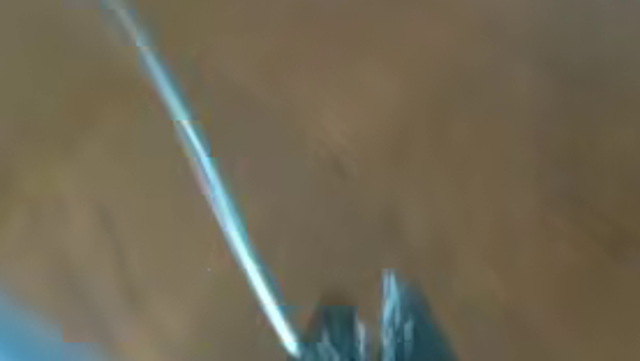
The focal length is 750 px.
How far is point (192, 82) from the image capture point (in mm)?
786

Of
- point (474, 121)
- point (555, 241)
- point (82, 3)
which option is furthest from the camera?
point (82, 3)

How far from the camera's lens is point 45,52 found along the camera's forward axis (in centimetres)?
84.3

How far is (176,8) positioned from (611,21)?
55.2cm

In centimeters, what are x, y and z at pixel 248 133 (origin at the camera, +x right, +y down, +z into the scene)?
(-6.4, -4.4, 68.1)

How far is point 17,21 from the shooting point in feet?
2.671

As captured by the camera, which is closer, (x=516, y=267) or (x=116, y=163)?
(x=516, y=267)

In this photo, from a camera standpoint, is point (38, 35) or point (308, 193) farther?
point (38, 35)

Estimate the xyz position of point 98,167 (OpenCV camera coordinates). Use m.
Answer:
(-0.234, -0.016, 0.811)

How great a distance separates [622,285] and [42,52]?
2.213 feet

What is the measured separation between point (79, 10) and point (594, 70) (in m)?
0.588

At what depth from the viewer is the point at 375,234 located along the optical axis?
529 mm

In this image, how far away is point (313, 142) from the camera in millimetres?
621

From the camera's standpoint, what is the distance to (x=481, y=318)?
44.6 cm

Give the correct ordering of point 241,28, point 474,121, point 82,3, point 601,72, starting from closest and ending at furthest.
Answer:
point 601,72
point 474,121
point 241,28
point 82,3

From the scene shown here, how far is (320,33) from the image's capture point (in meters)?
0.694

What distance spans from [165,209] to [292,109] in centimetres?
15.1

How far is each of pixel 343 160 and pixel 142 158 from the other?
26.7cm

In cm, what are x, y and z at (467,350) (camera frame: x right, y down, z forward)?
(8.6, 9.6, 44.2)

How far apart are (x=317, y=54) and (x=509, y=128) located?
0.233 metres

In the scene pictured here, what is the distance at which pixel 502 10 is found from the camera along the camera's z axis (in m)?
0.564

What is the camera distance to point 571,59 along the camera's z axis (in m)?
0.499

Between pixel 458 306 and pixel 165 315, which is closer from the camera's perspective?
pixel 458 306
